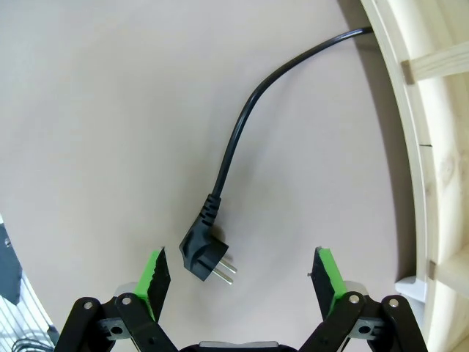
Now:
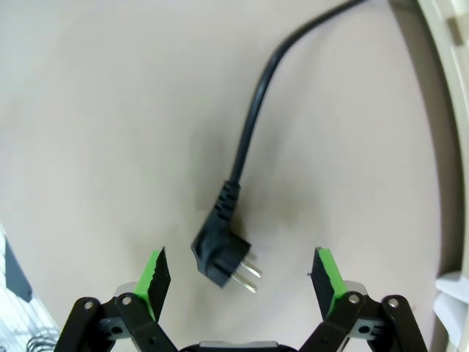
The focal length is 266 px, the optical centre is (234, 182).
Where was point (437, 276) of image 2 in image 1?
[396, 280]
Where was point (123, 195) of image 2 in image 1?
[123, 202]
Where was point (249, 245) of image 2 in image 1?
[227, 246]
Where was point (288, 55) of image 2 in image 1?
[264, 90]
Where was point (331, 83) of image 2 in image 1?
[299, 115]
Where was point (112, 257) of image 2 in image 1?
[110, 256]
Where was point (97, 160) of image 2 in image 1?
[102, 171]
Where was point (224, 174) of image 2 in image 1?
[208, 187]
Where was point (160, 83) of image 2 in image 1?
[158, 110]
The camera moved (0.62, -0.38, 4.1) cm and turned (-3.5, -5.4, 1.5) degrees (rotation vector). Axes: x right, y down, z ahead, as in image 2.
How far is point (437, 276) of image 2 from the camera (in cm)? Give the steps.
In image 1: (396, 280)
Lens distortion: too large to triangulate
Estimated depth ~ 21.2 cm
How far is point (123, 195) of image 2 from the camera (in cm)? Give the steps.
In image 1: (123, 202)
Lens distortion: too large to triangulate
Estimated depth ~ 18.2 cm
